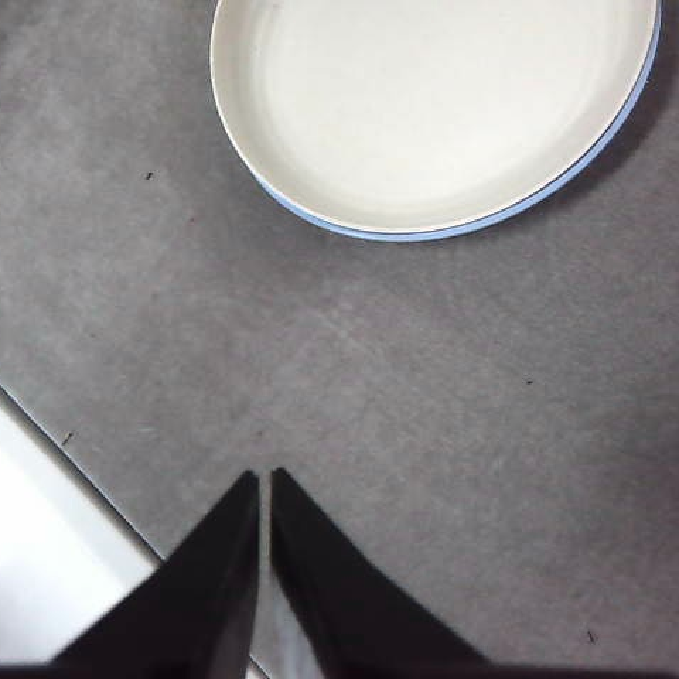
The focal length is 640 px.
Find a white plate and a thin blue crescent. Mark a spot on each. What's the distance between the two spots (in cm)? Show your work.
White plate: pixel (433, 106), depth ≈ 31.3 cm
Thin blue crescent: pixel (463, 229), depth ≈ 29.0 cm
Difference across the image ≈ 6.4 cm
Depth difference = 31.3 - 29.0 = 2.3 cm
Straight-line distance = √(difference across the image² + depth difference²) = √(6.4² + 2.3²) = 6.8 cm
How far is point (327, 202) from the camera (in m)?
0.31
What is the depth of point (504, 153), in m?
0.29
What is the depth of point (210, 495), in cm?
32.0
